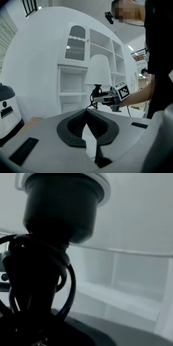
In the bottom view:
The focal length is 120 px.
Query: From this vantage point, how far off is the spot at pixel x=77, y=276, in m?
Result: Approximately 0.412 metres
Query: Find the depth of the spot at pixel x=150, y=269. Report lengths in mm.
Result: Approximately 440 millimetres
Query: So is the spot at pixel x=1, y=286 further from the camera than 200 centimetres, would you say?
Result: No
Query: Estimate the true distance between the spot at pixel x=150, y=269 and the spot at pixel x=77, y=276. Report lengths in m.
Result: Approximately 0.251 metres
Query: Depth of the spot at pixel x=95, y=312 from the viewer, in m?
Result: Approximately 0.478 metres
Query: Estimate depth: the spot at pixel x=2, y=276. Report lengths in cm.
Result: Approximately 68.1 centimetres
